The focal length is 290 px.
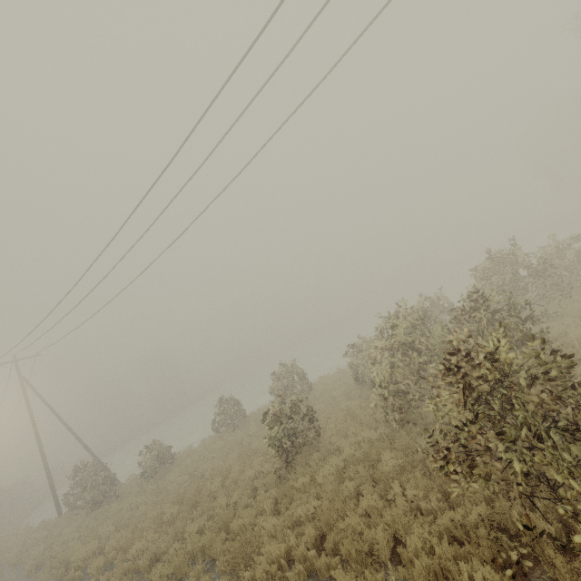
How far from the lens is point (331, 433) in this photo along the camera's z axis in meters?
11.8

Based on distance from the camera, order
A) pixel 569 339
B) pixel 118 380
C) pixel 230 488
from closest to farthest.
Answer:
pixel 569 339 < pixel 230 488 < pixel 118 380

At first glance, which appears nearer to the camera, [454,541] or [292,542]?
[454,541]

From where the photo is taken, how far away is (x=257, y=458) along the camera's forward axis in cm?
1249

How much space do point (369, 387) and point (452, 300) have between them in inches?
852

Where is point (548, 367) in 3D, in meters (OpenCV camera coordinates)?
(3.89, 1.16, 4.38)

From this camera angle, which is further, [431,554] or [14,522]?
[14,522]

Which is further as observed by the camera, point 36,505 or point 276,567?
point 36,505

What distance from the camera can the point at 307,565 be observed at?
6.12 m

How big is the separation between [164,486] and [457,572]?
15425mm

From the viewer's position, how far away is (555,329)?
10453 mm

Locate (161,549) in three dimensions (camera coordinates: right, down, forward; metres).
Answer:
(-4.23, 8.48, 9.50)

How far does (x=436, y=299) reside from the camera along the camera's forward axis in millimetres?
15359

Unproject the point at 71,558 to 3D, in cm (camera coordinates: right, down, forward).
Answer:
(-867, 1061, 1149)

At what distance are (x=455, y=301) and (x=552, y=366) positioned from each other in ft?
89.6

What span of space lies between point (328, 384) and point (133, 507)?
12.5 meters

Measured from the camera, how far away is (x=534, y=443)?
156 inches

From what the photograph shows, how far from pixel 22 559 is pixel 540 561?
24.1m

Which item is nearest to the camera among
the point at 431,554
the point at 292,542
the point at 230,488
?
the point at 431,554

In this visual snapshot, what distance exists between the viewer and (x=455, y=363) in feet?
16.8

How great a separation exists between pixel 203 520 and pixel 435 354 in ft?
31.7

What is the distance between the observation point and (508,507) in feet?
16.6
